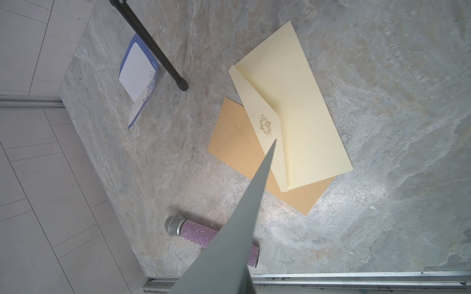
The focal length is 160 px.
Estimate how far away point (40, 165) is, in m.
0.541
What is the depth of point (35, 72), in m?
0.491
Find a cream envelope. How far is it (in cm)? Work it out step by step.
Pixel: (272, 76)
Edge pixels: (259, 45), (317, 181)
Apparent size = √((317 - 259)² + (181 - 45)²) = 148 px
Real size ≈ 22.5 cm
Distance from the camera = focal length × real size / apparent size = 160 × 22.5 / 148 = 24.3 cm
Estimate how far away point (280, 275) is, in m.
0.352
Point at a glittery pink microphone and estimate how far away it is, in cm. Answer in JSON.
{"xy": [198, 234], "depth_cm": 37.8}
